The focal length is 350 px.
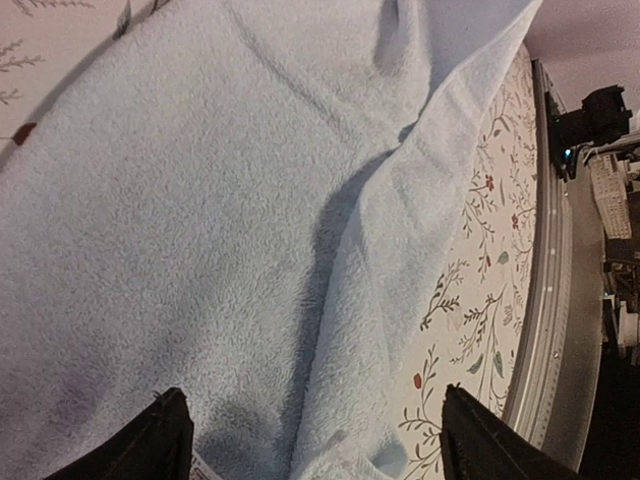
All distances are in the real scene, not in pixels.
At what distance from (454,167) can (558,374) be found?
0.352m

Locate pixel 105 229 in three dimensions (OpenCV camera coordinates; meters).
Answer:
(-0.082, -0.004, 0.115)

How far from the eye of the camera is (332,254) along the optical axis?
178 mm

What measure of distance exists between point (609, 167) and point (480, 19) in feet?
2.497

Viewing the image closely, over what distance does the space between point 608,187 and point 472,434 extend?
97.7 centimetres

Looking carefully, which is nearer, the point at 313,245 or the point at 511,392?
the point at 313,245

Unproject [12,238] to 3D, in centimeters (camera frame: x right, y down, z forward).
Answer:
(-11.3, 0.0, 9.3)

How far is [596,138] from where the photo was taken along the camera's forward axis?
437 millimetres

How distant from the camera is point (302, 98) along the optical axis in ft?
0.591

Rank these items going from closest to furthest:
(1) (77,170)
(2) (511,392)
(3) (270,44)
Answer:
1. (1) (77,170)
2. (3) (270,44)
3. (2) (511,392)

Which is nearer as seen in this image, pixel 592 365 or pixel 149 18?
pixel 149 18

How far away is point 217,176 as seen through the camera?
14.6 centimetres

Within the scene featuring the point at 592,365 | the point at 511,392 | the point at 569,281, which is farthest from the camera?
the point at 592,365

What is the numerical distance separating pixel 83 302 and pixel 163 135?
7.6cm

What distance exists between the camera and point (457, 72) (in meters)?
0.286

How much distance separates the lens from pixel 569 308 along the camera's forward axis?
1.437 feet

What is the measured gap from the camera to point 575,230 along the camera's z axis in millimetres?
508

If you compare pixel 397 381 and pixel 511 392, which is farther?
pixel 511 392

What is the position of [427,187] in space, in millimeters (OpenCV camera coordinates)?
(76, -37, 236)

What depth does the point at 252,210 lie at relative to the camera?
0.507ft

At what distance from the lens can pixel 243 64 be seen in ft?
0.527

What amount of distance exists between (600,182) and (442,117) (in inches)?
30.97

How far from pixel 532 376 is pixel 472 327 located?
0.170 meters
